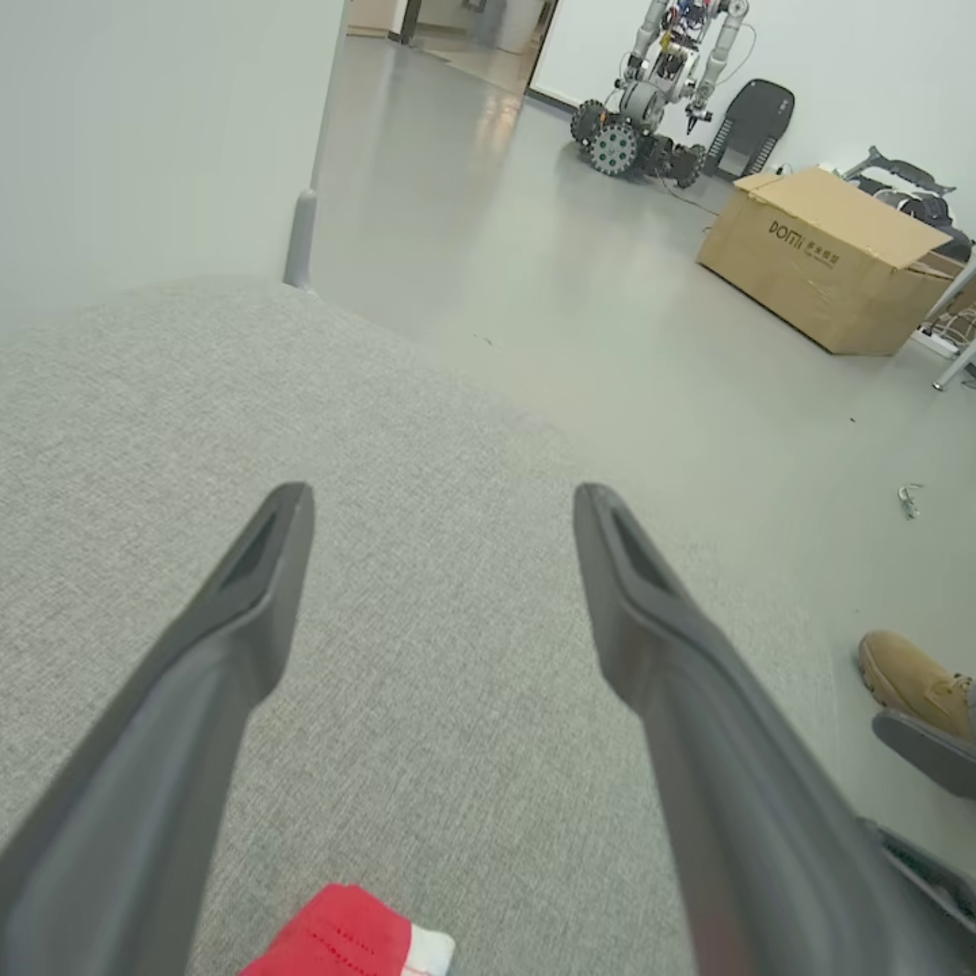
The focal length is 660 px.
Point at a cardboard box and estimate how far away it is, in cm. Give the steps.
Location: (828, 258)
Edges: (728, 200), (925, 316)
Apparent size = √((925 - 728)² + (316 - 200)²) = 229 px
Actual size ≈ 66.6 cm
Distance from the camera = focal length × actual size / apparent size = 660 × 66.6 / 229 = 191.9 cm
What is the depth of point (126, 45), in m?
0.648
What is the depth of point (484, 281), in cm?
168.1
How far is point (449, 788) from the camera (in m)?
0.223
